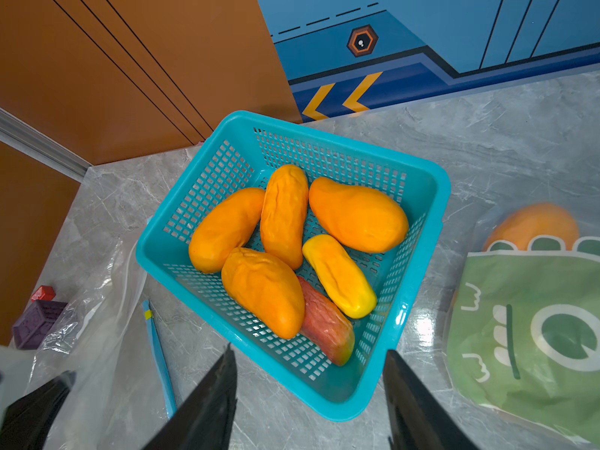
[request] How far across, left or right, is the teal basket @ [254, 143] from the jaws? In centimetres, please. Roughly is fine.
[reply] 10 cm left to line up with the teal basket @ [254, 143].
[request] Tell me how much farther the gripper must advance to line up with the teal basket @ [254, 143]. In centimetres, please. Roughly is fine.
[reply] 38 cm from the fingertips.
